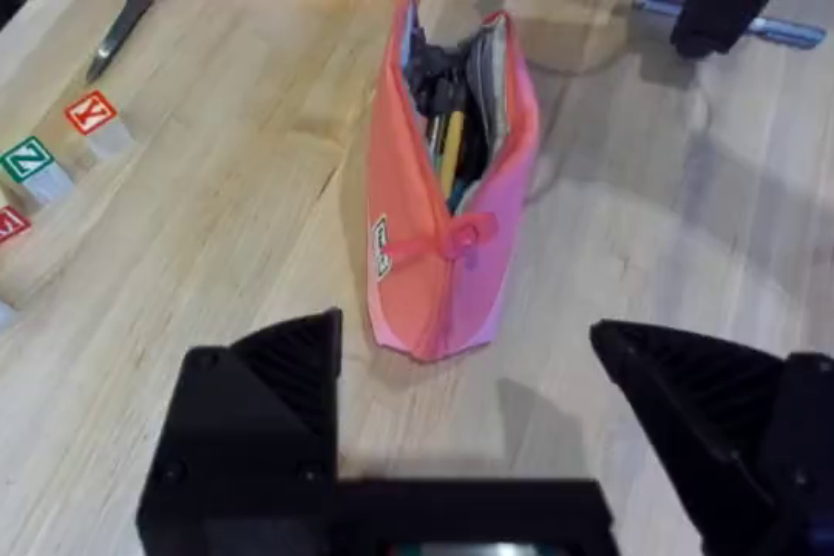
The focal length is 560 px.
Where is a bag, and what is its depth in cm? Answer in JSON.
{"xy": [440, 247], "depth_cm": 28.2}
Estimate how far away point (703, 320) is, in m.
0.360
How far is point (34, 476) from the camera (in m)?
0.336
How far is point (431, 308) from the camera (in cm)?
30.1
